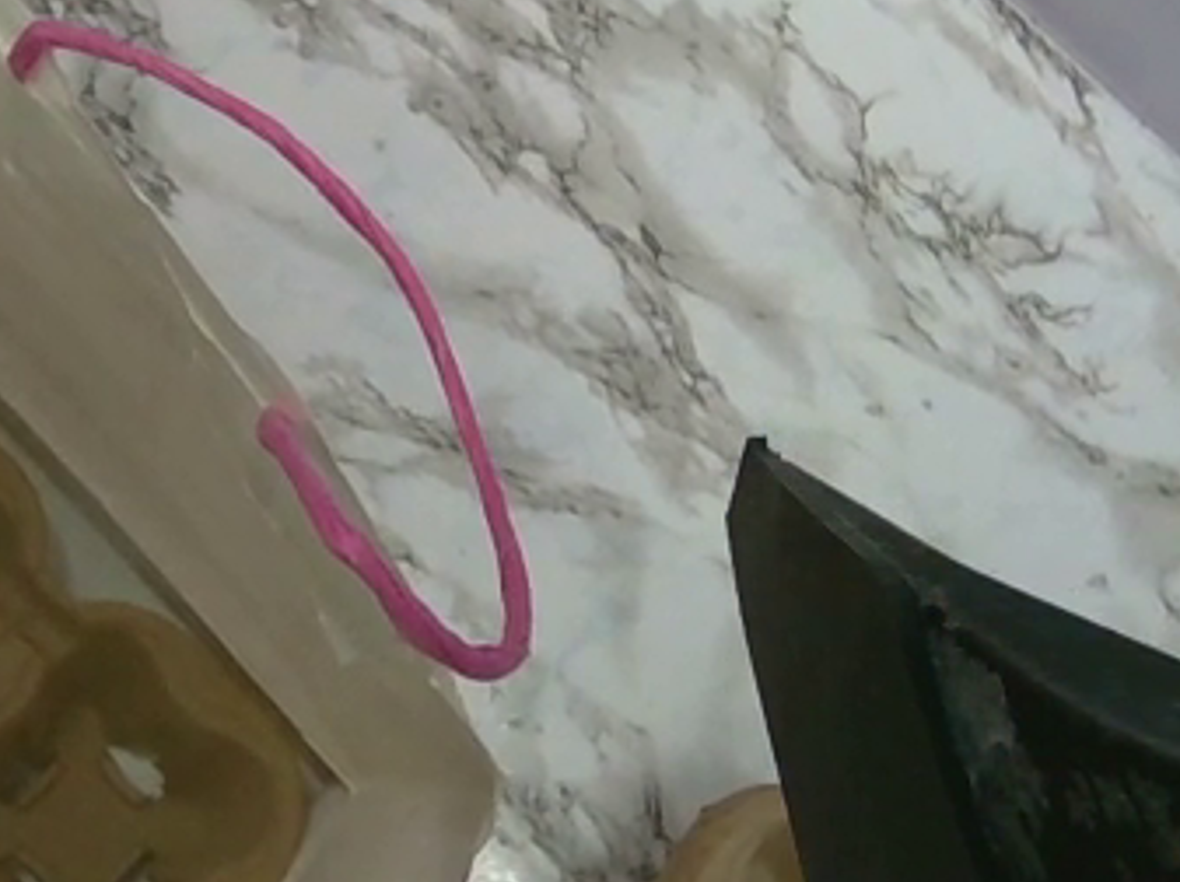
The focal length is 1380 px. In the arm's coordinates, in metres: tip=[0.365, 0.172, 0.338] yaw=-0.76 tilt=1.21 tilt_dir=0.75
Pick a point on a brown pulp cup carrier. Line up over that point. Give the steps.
Brown pulp cup carrier: pixel (103, 806)
Going straight down, the gripper lands at: (236, 685)
Offset right in the image: about -0.039 m
Offset up in the image: about -0.034 m
Image right, in the arm's axes = (cos(yaw), sin(yaw)) = (cos(-0.76), sin(-0.76)) = (0.725, -0.689)
Image up, in the arm's axes = (-sin(yaw), cos(yaw)) = (0.689, 0.725)
Move = offset right * image right + offset up * image up = -0.039 * (0.725, -0.689) + (-0.034) * (0.689, 0.725) = (-0.052, 0.002) m
Goal = tip + move = (0.365, 0.172) + (-0.052, 0.002) = (0.313, 0.174) m
Distance to move = sqrt((-0.052)^2 + 0.002^2) = 0.052 m
Lined up before moving (within 0.02 m)? 0.052 >= 0.02, so no
